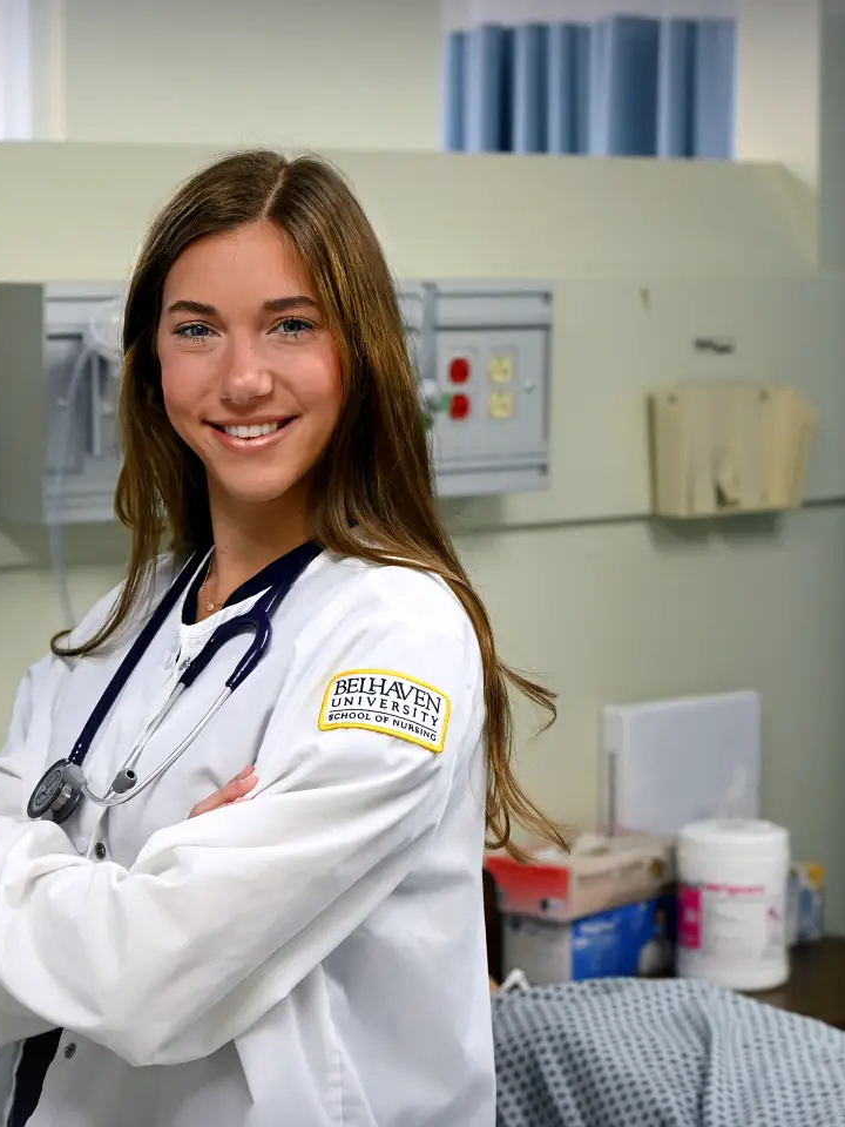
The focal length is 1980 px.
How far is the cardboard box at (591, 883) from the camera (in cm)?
289.3
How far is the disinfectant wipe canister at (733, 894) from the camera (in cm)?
291.8
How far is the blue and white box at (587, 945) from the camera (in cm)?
289.6
